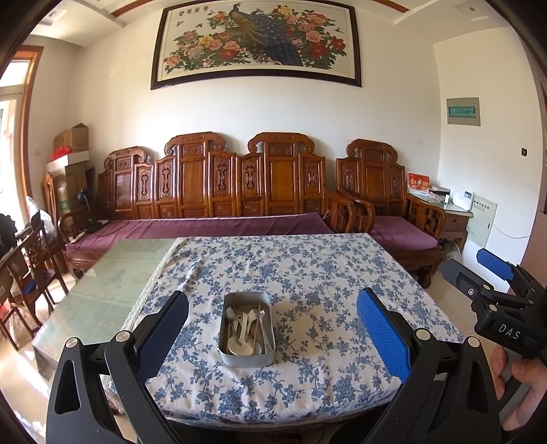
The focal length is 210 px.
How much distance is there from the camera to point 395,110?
1.483m

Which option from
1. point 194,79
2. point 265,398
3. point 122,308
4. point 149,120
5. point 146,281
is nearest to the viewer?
point 265,398

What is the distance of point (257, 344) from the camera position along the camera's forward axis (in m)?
0.452

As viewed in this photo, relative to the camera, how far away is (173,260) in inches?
31.53

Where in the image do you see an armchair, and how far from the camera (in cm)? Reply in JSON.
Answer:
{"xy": [386, 205], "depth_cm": 167.8}

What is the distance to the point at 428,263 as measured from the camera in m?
1.224

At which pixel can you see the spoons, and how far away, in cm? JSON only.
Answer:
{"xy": [239, 342], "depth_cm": 43.7}

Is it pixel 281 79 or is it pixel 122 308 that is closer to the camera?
pixel 122 308

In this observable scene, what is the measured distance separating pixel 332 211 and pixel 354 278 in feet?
2.580

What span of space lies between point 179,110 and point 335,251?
5.306 ft

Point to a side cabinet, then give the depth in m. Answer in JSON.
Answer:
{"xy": [451, 219], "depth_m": 1.288}

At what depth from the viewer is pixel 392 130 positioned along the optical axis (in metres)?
1.558

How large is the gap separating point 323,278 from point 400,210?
4.743 feet

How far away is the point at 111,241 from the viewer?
116.2 centimetres

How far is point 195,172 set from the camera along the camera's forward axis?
61.47 inches

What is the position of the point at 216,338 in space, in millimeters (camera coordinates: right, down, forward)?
(-142, 268, 468)

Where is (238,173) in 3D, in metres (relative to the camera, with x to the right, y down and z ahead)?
(-0.271, -0.463, 1.584)

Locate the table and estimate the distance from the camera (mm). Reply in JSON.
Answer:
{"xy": [112, 283], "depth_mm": 615}

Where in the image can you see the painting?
(256,44)

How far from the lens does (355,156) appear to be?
161.0 cm

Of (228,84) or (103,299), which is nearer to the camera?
(103,299)

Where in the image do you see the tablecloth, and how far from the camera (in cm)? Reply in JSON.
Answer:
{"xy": [307, 273], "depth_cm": 74.6}

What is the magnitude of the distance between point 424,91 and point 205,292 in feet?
8.420
